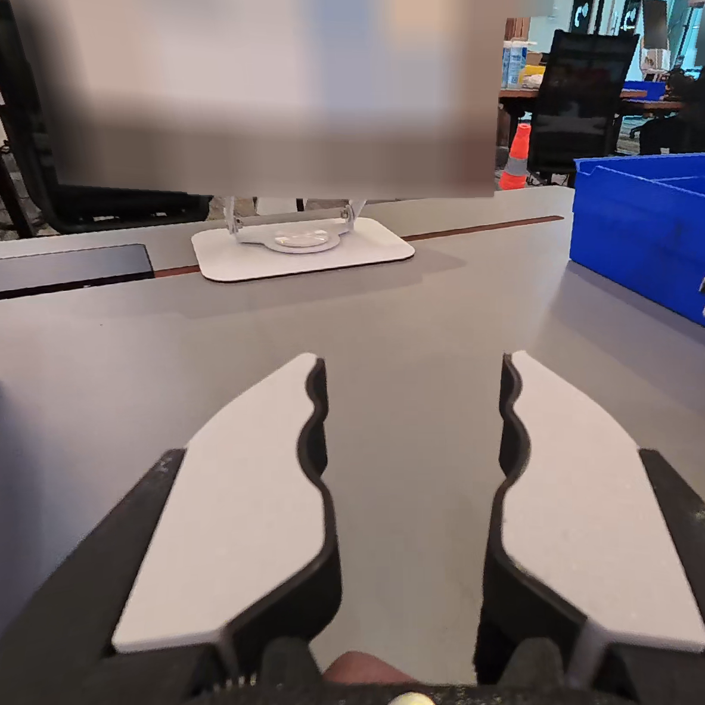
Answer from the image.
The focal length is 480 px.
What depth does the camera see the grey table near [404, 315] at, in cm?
41.8 cm
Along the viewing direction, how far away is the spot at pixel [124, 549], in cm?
7.5 cm
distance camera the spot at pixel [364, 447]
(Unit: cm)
27.3 cm
